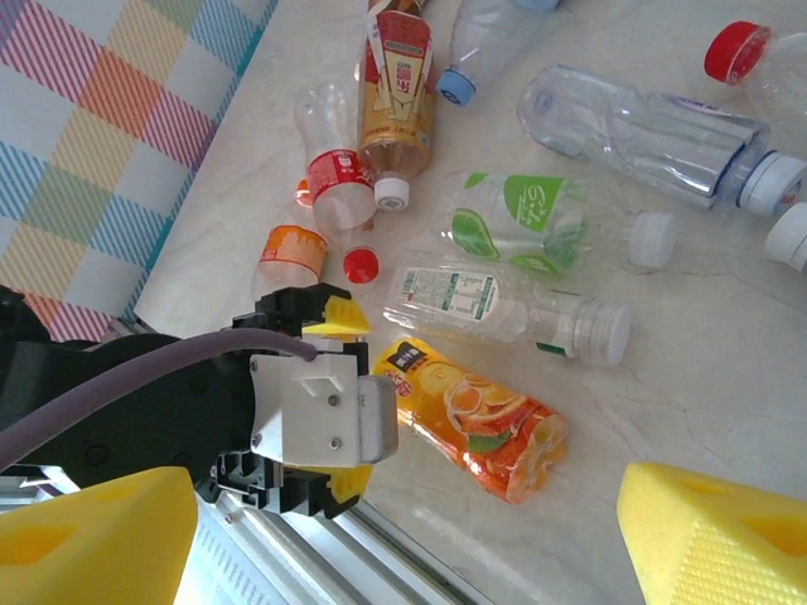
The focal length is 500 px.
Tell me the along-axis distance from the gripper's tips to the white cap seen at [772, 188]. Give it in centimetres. 19.1 cm
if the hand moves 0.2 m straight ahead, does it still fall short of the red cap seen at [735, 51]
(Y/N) Y
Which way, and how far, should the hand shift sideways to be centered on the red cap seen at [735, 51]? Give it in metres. Right 0.195 m
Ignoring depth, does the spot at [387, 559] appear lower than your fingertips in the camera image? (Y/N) Y
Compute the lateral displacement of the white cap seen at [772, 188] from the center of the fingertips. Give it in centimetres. Right 19.4 cm
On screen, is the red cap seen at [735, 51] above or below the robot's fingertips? Above
